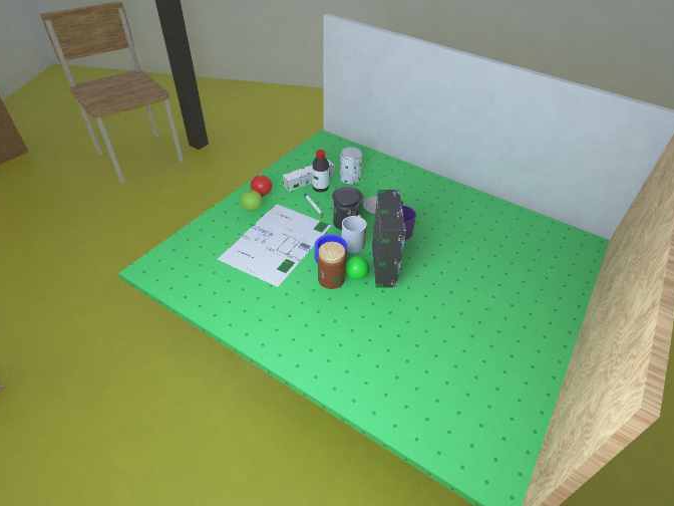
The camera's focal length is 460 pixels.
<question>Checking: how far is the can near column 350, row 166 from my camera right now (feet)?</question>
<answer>Approx. 5.1 feet</answer>
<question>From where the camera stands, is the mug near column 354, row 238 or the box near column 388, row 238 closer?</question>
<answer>The box</answer>
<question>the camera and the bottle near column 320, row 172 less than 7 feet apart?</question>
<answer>Yes</answer>
